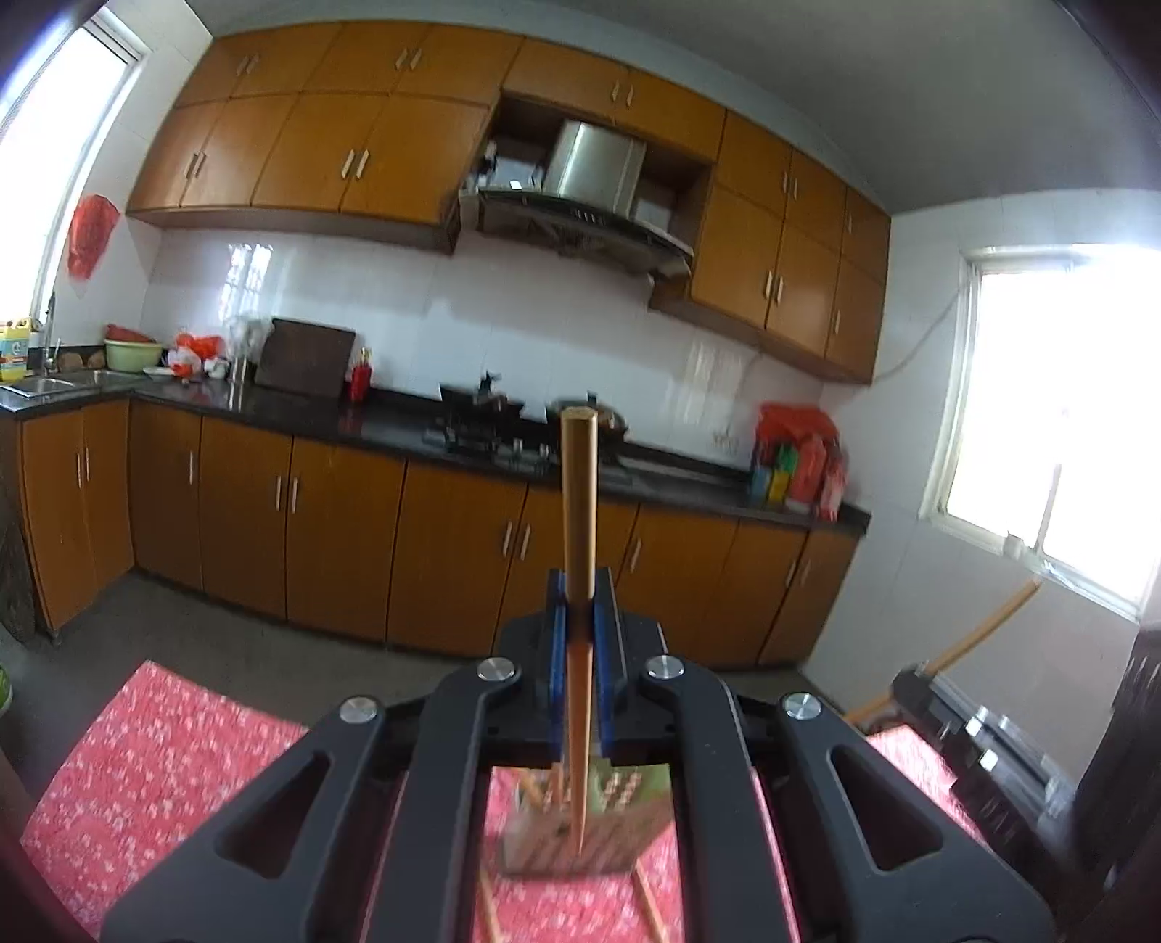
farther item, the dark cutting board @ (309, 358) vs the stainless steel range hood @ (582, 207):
The dark cutting board
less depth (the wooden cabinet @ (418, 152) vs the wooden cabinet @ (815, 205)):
The wooden cabinet @ (418, 152)
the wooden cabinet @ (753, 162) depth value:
146.1 centimetres
